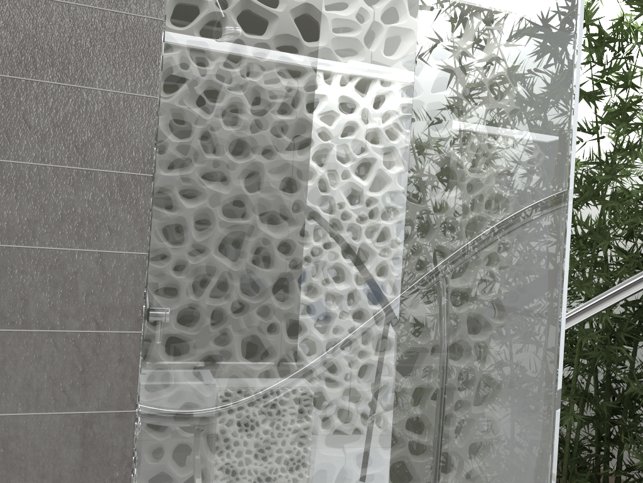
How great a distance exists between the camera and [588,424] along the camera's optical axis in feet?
12.3

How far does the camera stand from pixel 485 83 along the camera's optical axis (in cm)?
116

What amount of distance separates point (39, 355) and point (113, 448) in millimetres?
198

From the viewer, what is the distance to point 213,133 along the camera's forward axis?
3.22ft

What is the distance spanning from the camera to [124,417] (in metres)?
0.94

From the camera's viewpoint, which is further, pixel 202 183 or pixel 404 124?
pixel 404 124

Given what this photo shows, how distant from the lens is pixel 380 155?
3.55ft

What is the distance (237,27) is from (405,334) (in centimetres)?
66

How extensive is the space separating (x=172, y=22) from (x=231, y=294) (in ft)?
1.58

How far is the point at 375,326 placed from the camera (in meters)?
1.08

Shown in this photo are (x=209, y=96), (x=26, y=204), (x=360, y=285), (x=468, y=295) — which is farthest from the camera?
(x=468, y=295)

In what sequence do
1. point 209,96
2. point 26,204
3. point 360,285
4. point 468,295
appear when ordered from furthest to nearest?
point 468,295 → point 360,285 → point 209,96 → point 26,204

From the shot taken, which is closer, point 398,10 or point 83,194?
point 83,194

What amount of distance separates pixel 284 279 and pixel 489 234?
45 cm

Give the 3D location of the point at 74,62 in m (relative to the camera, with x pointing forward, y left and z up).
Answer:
(0.91, 0.40, 0.29)

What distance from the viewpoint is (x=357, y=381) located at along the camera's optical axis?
42.2 inches

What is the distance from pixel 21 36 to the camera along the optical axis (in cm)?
89

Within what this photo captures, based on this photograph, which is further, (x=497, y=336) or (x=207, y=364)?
(x=497, y=336)

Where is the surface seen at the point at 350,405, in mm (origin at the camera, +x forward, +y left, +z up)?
(1067, -55, -313)

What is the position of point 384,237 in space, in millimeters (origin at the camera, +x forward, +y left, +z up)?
(1087, -123, 8)

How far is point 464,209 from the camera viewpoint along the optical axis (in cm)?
114

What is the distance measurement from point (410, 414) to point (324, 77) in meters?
0.68

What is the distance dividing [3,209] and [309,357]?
1.88 feet
